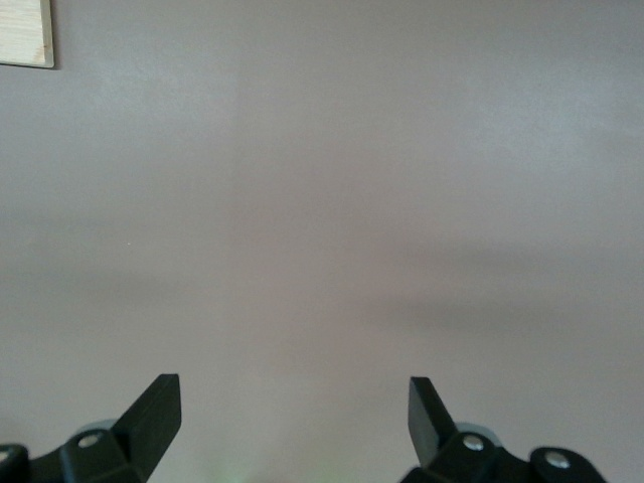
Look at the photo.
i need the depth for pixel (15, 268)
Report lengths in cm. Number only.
54.8
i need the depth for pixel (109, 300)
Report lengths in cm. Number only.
56.2
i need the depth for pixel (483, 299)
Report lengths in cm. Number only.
56.6
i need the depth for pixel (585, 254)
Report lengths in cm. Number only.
55.0
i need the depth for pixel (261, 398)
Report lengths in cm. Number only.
60.3
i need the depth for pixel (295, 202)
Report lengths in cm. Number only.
52.9
